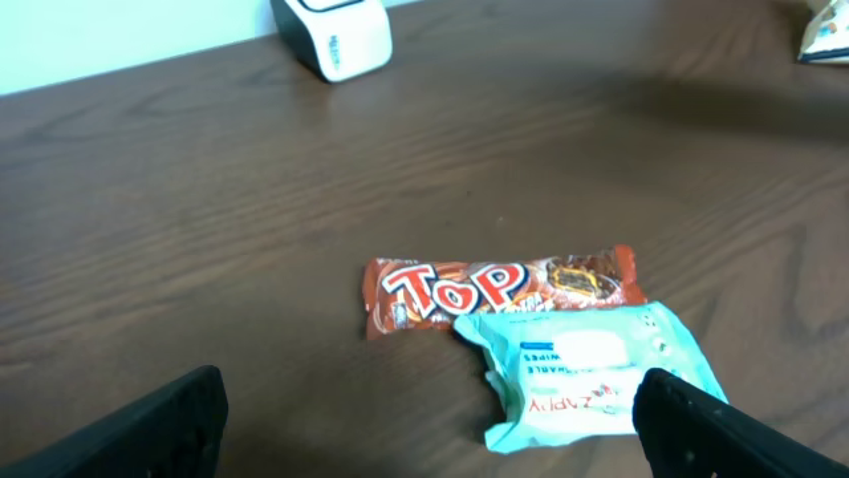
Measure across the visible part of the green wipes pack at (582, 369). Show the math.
True size ≈ 10.9 cm
Opposite edges: (491, 383), (701, 353)
Size in the image = √((701 - 491)² + (383 - 353)²) = 212 px
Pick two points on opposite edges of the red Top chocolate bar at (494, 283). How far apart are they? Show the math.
True size ≈ 17.2 cm
Opposite edges: (363, 300), (634, 266)
Size in the image = √((634 - 363)² + (300 - 266)²) = 273 px
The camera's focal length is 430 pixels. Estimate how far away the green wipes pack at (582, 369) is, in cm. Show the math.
Depth = focal length · true size / size in the image = 430 · 10.9 / 212 = 22.1 cm
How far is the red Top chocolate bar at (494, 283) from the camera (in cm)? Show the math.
Depth = focal length · true size / size in the image = 430 · 17.2 / 273 = 27.1 cm
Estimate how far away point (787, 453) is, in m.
0.059
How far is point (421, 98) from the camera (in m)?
0.428
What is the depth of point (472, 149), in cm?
37.5
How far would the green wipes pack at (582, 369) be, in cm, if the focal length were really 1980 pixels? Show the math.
Depth = focal length · true size / size in the image = 1980 · 10.9 / 212 = 101.8 cm
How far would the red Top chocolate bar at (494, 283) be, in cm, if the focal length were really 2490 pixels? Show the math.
Depth = focal length · true size / size in the image = 2490 · 17.2 / 273 = 156.9 cm
